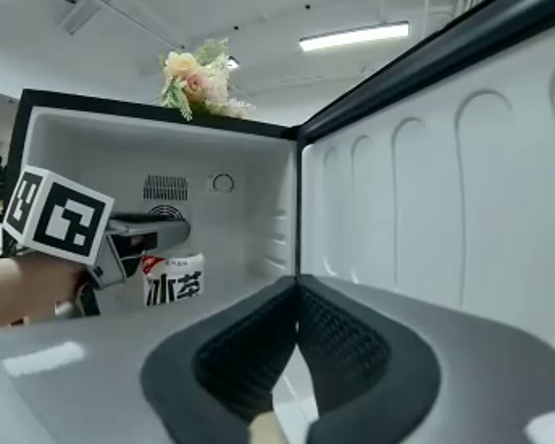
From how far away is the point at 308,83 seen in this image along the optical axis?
381.4cm

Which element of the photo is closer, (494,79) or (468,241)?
(494,79)

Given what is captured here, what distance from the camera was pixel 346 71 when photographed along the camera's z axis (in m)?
3.521

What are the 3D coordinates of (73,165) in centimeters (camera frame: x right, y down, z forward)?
(-35.4, -7.5, 35.2)

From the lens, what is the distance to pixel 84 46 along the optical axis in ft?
8.789

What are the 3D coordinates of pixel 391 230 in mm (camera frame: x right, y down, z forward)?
(93, 10, 192)

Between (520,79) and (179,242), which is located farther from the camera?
(179,242)

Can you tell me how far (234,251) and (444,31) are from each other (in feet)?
1.762

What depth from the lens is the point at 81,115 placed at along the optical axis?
238 mm

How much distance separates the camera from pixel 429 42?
113 mm

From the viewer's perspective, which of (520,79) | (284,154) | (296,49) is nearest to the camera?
(520,79)

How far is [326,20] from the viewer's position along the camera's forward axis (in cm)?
246.3

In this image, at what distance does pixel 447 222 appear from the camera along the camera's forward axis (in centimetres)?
13.9

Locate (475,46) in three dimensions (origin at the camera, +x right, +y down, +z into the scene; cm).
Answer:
(11.2, -9.2, 8.7)

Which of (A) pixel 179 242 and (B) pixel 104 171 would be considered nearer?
(A) pixel 179 242

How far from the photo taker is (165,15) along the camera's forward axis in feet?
7.893

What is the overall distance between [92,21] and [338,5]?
11.610 ft

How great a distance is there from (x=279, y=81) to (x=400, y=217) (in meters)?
4.560

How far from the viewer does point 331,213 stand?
0.928 feet

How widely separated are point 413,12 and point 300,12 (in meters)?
1.522

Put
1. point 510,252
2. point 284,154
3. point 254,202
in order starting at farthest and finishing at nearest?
point 254,202
point 284,154
point 510,252

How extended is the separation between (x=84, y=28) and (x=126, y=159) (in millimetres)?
4202

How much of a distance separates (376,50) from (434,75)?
13.200ft
